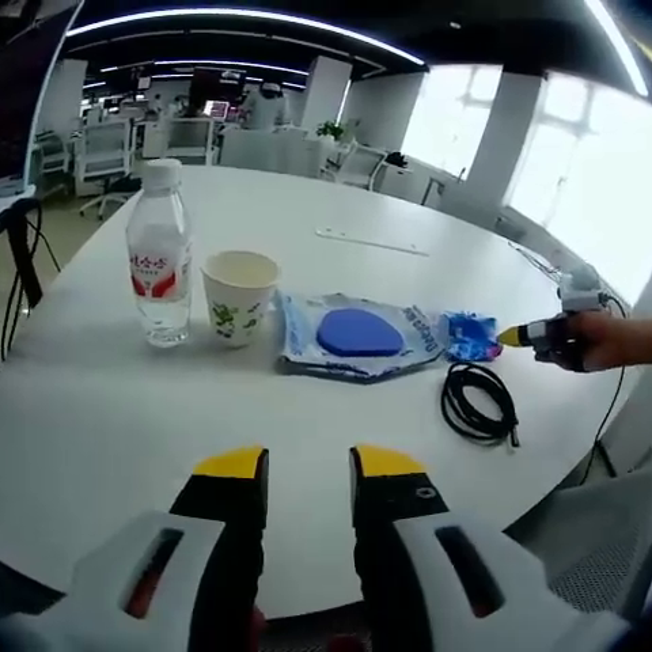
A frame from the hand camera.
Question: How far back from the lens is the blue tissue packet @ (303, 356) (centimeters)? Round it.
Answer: Approximately 29 centimeters.

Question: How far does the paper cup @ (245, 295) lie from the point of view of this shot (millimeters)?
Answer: Roughly 244 millimeters.

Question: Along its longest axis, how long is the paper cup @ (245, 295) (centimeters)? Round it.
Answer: Around 10 centimeters long.

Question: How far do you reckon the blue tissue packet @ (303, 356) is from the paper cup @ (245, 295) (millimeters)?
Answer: Roughly 87 millimeters in a straight line.

